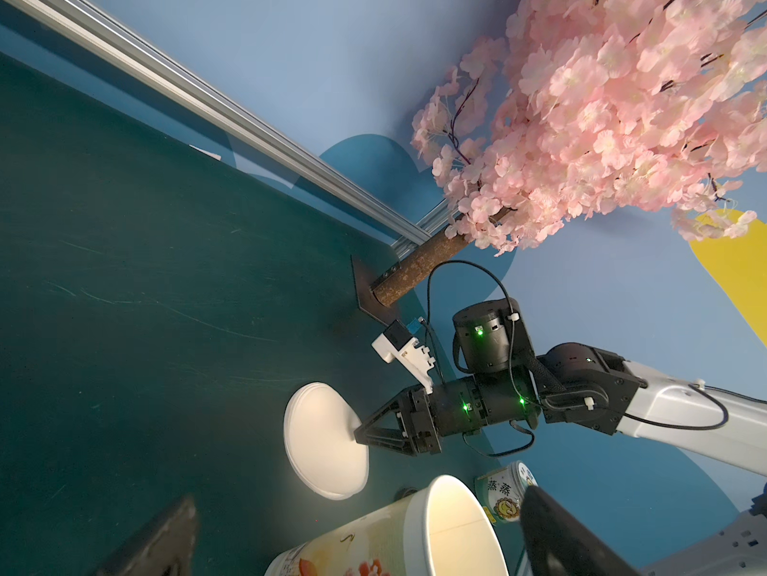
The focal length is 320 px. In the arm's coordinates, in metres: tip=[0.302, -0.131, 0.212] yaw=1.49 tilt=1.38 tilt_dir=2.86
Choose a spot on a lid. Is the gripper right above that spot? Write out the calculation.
Lid: pixel (330, 461)
Where the gripper would land: below the picture
Offset right in the picture: about 0.159 m
Offset up in the picture: about 0.117 m
Picture right, in the arm's axes = (cos(yaw), sin(yaw)) = (cos(1.49), sin(1.49)) = (0.081, 0.997)
Picture up, in the arm's axes = (-sin(yaw), cos(yaw)) = (-0.997, 0.081)
Move = offset right * picture right + offset up * picture up = 0.159 * (0.081, 0.997) + 0.117 * (-0.997, 0.081) = (-0.104, 0.168) m
Goal = tip + move = (0.302, -0.131) + (-0.104, 0.168) = (0.198, 0.037) m
Distance to move = sqrt((-0.104)^2 + 0.168^2) = 0.198 m
Lined up (within 0.02 m)? 0.198 >= 0.02, so no
